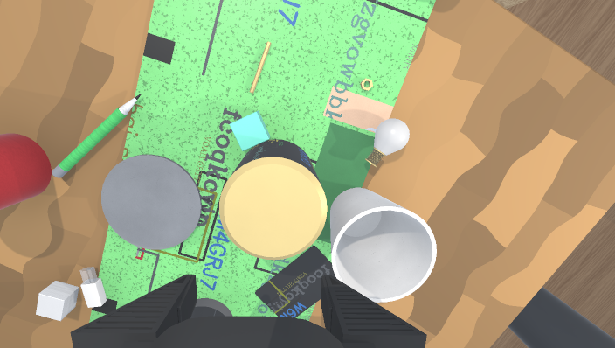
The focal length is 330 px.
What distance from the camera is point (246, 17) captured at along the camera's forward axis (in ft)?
0.967

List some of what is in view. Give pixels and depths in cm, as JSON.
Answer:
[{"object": "cup", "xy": [379, 246], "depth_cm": 31.8}, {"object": "nut", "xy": [369, 87], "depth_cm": 31.1}, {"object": "cube", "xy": [250, 130], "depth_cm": 29.0}, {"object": "can", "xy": [273, 202], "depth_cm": 21.9}, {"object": "bulb", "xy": [389, 139], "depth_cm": 29.9}, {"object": "coaster", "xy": [151, 202], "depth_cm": 32.0}]

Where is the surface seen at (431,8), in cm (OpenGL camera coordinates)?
(10.7, 14.5, -30.5)

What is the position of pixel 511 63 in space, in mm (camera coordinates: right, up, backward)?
(185, 101, -323)

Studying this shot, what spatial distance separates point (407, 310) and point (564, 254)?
6.88 inches

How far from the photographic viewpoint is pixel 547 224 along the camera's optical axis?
14.22 inches

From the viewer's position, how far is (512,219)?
1.172ft

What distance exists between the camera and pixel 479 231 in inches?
14.09

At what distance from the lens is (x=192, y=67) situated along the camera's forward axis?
30.0 cm

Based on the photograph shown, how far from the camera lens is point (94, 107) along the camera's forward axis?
0.992ft

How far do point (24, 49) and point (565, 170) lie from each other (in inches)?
20.83

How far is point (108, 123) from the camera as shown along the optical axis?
0.295 metres

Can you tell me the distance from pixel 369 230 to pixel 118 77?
28.5cm

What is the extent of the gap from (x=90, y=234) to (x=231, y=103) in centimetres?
20.3

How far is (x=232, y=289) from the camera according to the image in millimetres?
351
